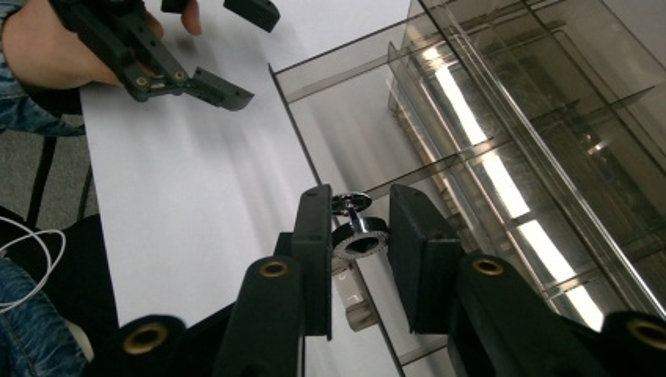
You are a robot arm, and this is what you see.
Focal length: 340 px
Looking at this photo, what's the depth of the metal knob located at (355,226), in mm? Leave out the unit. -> 101
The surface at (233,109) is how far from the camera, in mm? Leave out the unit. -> 240
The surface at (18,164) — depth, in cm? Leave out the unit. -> 101.5
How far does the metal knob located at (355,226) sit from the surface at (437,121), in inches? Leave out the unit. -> 5.0
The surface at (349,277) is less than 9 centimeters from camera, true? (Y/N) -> N.
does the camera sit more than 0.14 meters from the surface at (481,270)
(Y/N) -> N.
